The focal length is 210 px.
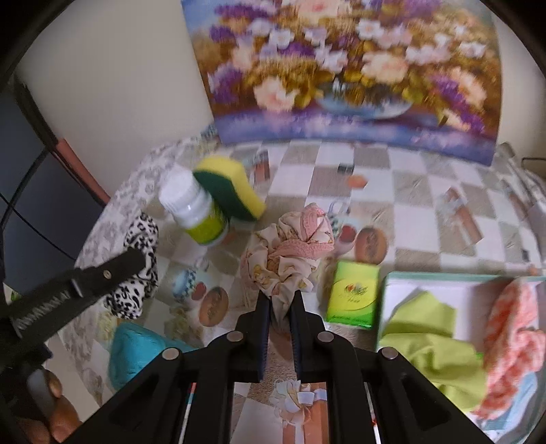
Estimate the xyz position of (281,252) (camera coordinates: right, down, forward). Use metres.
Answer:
(0.003, 0.007, 0.127)

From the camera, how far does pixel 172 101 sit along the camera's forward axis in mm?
444

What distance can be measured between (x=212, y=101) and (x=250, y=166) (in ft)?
0.601

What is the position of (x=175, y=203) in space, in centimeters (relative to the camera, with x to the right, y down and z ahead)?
(-11.3, -4.1, 21.2)

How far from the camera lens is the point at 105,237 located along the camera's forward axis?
0.406 meters

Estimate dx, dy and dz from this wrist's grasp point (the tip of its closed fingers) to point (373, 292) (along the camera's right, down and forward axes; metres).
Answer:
(0.091, 0.012, 0.051)

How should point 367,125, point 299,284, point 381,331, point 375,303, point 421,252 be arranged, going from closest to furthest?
point 299,284
point 381,331
point 375,303
point 421,252
point 367,125

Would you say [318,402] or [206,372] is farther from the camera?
[318,402]

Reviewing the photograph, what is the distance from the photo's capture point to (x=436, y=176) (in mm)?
247

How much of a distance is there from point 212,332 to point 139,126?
735 millimetres

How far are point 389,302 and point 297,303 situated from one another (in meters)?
0.136

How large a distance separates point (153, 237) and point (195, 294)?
13.3 centimetres

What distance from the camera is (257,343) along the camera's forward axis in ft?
0.256

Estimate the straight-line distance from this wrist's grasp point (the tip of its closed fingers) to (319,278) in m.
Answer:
0.108

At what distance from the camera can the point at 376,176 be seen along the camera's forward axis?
27.7 centimetres

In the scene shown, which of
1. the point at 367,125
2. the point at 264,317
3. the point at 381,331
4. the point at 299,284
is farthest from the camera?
the point at 367,125

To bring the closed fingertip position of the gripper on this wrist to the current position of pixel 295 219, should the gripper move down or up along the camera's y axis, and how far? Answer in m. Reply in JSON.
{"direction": "up", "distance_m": 0.050}

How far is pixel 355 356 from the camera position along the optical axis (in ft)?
0.208

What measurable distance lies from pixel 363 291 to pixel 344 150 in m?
0.252

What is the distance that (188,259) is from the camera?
0.291 metres

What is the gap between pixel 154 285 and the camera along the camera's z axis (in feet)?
0.485

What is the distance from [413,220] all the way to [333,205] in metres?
0.110

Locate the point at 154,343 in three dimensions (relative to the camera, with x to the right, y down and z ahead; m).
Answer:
(-0.105, 0.088, 0.142)

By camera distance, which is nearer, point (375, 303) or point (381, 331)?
point (381, 331)

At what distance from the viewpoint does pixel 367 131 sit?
311 mm

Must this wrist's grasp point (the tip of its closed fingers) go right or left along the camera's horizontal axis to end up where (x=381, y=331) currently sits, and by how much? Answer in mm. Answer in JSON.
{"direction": "right", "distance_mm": 91}

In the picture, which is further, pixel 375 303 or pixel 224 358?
pixel 375 303
